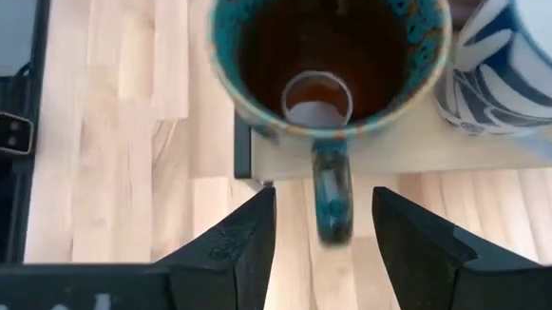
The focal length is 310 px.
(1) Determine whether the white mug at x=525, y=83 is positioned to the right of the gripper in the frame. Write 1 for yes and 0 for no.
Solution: 1
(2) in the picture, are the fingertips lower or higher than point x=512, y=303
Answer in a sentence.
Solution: In the picture, the fingertips appear higher than point x=512, y=303.
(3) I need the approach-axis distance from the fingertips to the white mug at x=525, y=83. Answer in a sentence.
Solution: For the fingertips to be even with the white mug at x=525, y=83, the arm must advance 2 in.
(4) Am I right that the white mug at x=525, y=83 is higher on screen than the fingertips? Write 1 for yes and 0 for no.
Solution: 1.
